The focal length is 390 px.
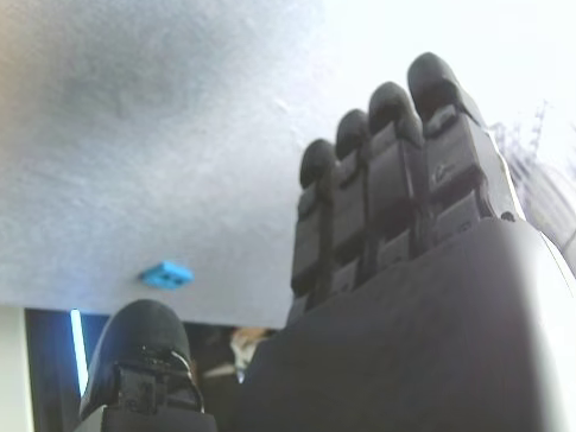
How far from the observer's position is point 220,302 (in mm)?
494

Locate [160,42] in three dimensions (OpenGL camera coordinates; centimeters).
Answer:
(-5.7, 8.0, -19.0)

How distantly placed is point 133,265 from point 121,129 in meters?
0.157

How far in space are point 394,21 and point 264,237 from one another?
0.228m

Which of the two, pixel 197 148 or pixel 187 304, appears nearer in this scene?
pixel 197 148

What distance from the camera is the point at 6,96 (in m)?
0.187

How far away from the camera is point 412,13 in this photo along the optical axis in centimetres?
22.6

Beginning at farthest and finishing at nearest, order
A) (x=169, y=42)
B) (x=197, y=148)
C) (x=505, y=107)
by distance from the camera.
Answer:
(x=505, y=107) → (x=197, y=148) → (x=169, y=42)

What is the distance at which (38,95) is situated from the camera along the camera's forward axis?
192mm

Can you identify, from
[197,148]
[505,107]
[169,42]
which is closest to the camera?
[169,42]

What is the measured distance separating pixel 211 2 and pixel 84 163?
0.116 meters

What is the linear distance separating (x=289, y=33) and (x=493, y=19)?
149 mm

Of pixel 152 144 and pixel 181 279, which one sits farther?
pixel 181 279

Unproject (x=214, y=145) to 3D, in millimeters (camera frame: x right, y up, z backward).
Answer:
(-46, 45, -259)

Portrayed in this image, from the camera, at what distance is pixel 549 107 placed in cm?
38.0

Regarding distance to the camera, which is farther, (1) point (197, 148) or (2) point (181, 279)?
(2) point (181, 279)

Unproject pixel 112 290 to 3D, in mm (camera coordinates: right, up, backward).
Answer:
(-157, -67, -371)

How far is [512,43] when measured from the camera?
10.99 inches

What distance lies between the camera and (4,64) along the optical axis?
0.575 ft

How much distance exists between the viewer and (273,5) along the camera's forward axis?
194 mm

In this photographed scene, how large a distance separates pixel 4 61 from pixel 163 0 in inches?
2.71

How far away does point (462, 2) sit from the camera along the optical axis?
0.763 ft

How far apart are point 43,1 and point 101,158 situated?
0.092m
